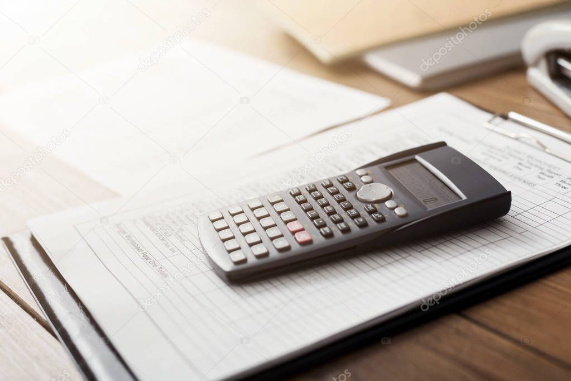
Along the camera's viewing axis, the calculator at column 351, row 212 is 14.2 in out.
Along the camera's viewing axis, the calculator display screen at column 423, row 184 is 14.8 in out.
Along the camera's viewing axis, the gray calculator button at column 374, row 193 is 14.6 in out.
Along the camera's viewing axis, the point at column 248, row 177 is 16.7 in out.
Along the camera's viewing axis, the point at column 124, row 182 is 17.3 in out.
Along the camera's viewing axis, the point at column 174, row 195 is 16.2 in out.
